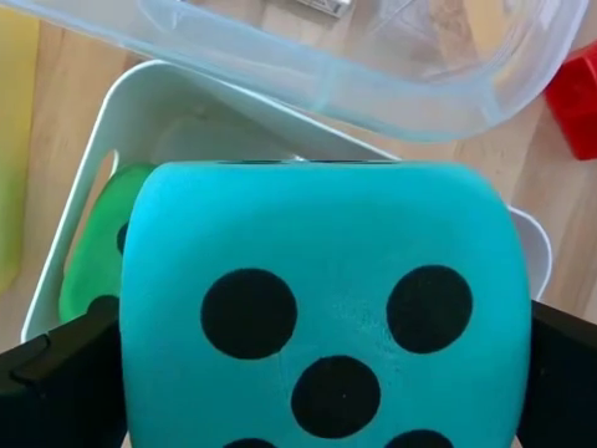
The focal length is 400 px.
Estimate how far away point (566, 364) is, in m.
0.07
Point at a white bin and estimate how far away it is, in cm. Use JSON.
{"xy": [123, 112], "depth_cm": 15.9}
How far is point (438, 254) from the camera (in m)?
0.07
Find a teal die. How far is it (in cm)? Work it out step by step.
Location: (326, 311)
Endpoints: (120, 304), (530, 304)
Apparent size = 530 - 120 = 410 px
Physical size: about 7.7 cm
Distance = focal length * physical size / apparent size = 400 * 7.7 / 410 = 7.5 cm
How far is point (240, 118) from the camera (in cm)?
20.0
